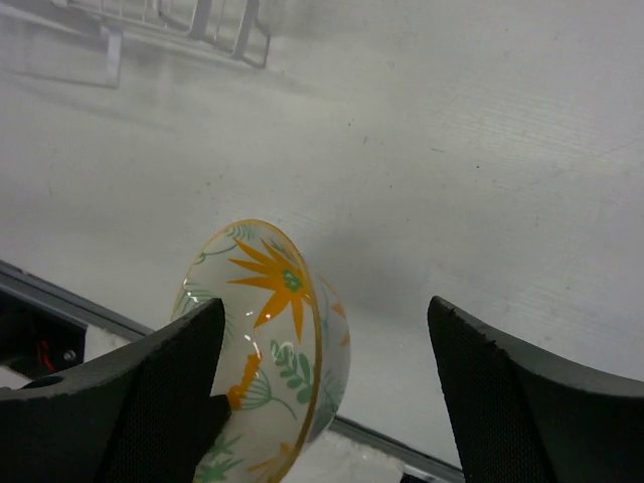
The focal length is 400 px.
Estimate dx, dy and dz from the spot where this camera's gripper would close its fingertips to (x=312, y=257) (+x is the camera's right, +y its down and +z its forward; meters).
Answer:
(-0.016, -0.009, 0.233)

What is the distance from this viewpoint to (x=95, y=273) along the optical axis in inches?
18.87

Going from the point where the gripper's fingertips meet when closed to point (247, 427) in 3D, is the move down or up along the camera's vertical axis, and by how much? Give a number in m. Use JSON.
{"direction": "down", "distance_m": 0.072}

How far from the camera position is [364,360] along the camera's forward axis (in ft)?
1.251

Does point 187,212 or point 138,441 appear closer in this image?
point 138,441

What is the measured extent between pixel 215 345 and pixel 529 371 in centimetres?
9.7

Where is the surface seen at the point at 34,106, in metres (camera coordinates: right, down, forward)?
(-0.356, -0.171, 0.471)

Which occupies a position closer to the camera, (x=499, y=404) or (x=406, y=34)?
(x=499, y=404)

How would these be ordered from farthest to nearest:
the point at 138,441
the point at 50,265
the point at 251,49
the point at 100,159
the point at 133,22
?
the point at 50,265
the point at 100,159
the point at 133,22
the point at 251,49
the point at 138,441

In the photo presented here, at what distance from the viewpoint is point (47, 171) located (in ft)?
1.575

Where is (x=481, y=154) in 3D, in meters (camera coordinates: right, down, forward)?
(0.123, -0.076, 0.321)

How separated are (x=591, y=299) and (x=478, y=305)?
3.35 inches

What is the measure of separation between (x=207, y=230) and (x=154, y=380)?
34.5 centimetres

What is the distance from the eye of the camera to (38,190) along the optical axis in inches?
19.30

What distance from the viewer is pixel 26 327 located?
0.503 metres

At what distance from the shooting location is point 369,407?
387mm

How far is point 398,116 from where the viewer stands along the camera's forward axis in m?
0.337

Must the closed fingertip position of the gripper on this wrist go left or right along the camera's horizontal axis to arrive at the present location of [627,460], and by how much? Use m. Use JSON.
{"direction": "right", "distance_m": 0.042}

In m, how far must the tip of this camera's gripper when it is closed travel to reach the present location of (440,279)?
0.220

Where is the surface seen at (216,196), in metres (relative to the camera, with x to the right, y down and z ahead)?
(-0.117, -0.053, 0.407)

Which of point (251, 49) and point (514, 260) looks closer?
point (514, 260)

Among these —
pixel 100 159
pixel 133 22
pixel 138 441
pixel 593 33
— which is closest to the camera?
pixel 138 441

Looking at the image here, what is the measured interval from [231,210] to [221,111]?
0.099 metres

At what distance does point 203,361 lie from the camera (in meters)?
0.121

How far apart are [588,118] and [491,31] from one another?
0.324ft

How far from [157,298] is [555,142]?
42.5 centimetres

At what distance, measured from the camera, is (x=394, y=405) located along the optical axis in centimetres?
37.8
